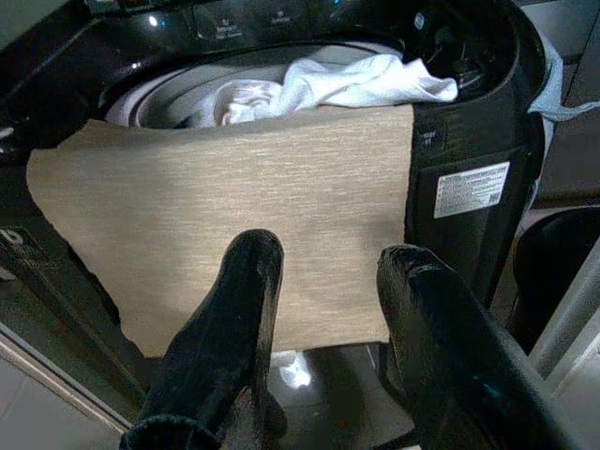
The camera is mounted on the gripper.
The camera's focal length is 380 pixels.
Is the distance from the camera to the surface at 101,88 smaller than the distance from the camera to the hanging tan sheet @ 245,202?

no

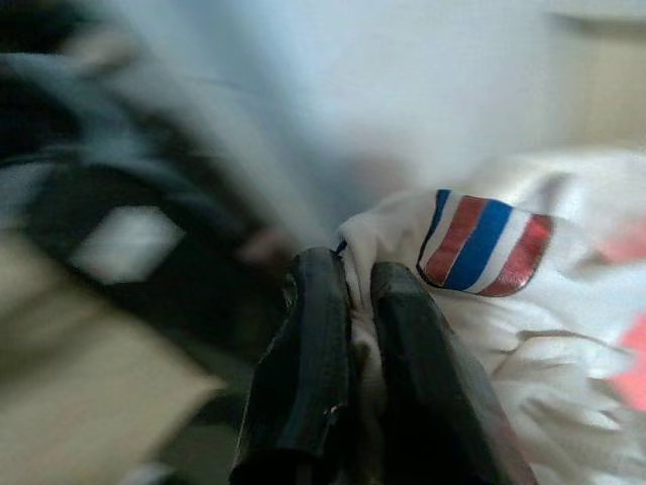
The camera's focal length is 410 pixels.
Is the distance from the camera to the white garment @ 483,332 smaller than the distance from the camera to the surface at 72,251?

yes

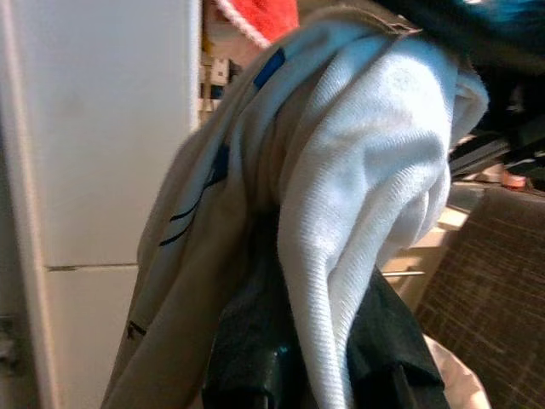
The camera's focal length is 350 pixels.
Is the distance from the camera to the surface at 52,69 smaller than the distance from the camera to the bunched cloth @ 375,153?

no

